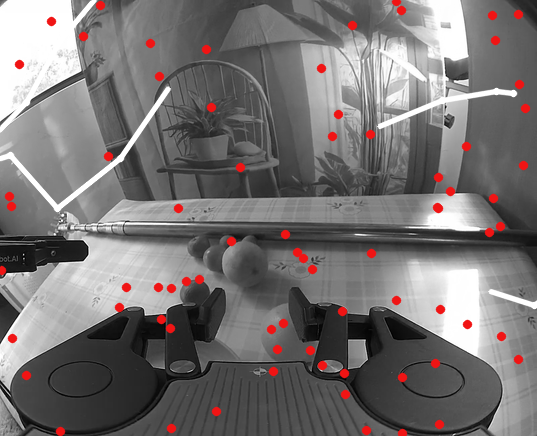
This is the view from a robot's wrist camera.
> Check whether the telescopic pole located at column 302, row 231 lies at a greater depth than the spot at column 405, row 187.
No.
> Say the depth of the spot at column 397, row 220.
About 36.3 cm.
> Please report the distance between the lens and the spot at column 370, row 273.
About 29.0 cm.
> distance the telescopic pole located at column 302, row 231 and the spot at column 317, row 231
About 2.1 cm.
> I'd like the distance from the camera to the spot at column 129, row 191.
About 98.4 cm.
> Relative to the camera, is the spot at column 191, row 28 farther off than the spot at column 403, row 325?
Yes.
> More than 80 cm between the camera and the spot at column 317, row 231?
No.
